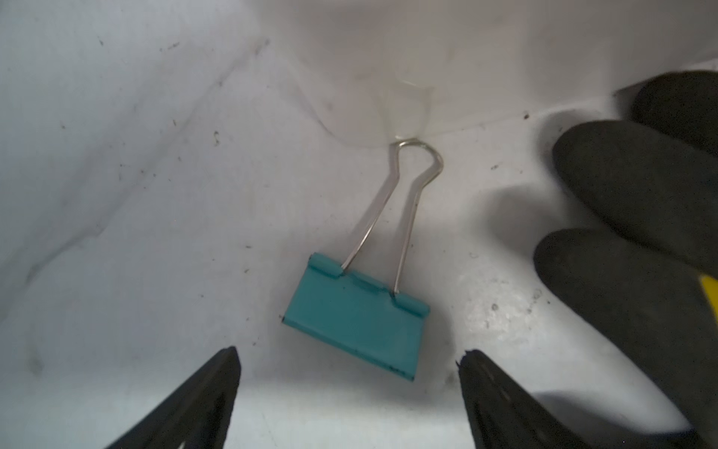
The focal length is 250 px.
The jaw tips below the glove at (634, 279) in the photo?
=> Yes.
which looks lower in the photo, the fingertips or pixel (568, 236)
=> In the photo, the fingertips appear lower than pixel (568, 236).
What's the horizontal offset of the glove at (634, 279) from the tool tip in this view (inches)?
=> It's 2.9 inches to the right.
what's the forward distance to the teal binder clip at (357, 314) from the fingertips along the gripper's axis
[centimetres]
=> Approx. 0.8 centimetres.
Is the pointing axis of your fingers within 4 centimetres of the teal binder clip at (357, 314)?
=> Yes
